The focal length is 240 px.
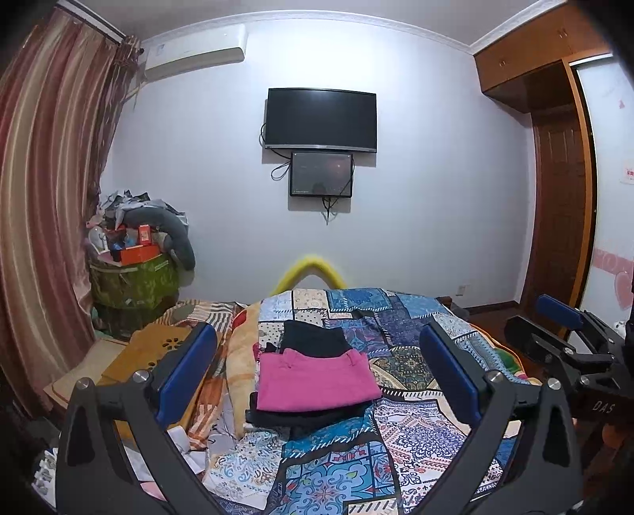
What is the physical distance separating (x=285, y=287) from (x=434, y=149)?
153.1 centimetres

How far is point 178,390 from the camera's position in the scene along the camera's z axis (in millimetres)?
76

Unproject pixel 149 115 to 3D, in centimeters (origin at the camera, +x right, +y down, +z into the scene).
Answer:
(-135.8, -112.2, 135.8)

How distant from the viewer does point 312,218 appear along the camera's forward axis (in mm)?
1637

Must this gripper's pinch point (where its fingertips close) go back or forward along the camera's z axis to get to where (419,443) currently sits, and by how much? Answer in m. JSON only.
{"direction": "forward", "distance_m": 0.156}

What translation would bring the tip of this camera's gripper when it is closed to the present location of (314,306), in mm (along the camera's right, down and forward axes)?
(-13, 156, 771)

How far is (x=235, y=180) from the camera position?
1542 millimetres

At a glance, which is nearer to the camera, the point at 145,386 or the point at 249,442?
the point at 145,386

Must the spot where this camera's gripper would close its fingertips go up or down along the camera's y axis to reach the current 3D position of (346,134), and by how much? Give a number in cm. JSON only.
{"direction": "up", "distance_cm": 82.2}

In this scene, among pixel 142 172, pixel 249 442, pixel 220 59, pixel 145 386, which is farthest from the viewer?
pixel 142 172

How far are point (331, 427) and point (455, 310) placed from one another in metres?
1.58

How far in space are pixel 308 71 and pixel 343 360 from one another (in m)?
1.78

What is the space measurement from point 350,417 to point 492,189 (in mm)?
2128

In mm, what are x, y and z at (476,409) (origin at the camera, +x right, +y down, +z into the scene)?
(60, 58, 63)

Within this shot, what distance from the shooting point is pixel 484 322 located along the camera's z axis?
1773 millimetres

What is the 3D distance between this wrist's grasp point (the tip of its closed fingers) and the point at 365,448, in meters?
0.32

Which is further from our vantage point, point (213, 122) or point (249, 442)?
point (213, 122)

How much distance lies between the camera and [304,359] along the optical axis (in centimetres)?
55.4

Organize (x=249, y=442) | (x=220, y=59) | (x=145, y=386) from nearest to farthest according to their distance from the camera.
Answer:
1. (x=145, y=386)
2. (x=249, y=442)
3. (x=220, y=59)

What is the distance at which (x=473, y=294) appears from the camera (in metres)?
1.90

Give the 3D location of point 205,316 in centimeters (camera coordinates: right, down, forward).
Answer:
(-49.5, 26.8, 96.0)

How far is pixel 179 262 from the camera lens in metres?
1.54

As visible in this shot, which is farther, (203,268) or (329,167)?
(203,268)

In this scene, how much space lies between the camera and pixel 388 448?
28.7 centimetres

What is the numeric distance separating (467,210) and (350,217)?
1003 millimetres

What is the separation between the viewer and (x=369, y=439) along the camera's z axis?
30.0cm

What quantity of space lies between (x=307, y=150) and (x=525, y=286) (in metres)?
2.43
